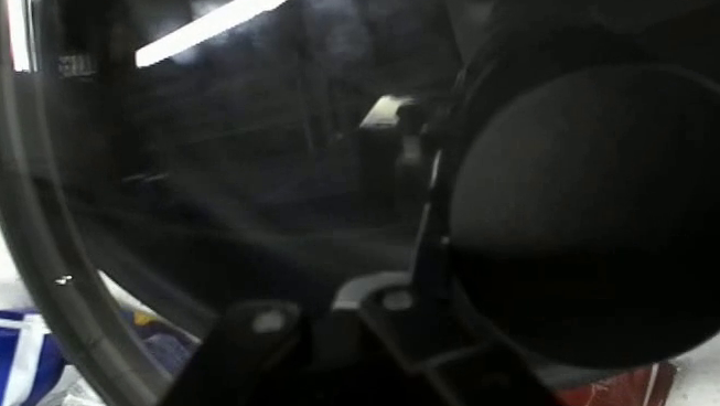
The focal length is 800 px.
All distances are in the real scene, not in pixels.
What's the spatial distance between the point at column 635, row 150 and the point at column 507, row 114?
Approximately 23 millimeters.
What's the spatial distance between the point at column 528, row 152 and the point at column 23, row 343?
Approximately 255 millimeters.
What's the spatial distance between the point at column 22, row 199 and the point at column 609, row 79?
Approximately 160 millimeters.
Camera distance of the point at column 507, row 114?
Approximately 136 millimeters.
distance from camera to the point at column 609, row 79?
Approximately 132 millimeters.
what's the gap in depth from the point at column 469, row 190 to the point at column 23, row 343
Approximately 188 millimeters.
